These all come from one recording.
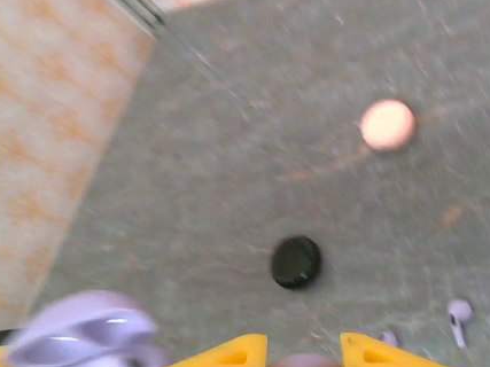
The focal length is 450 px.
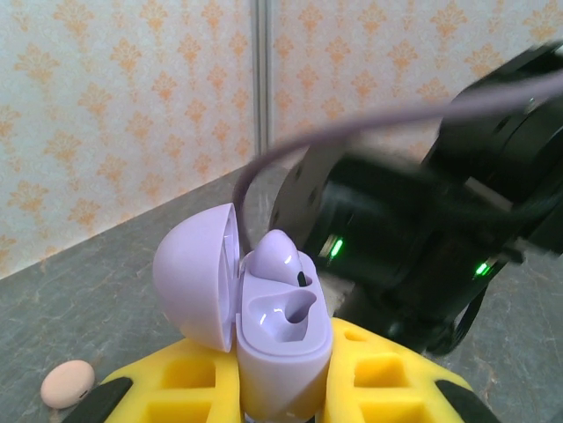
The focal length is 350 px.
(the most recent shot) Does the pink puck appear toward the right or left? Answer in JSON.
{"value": "left"}
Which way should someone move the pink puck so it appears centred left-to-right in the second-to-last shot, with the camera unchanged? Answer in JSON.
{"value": "left"}
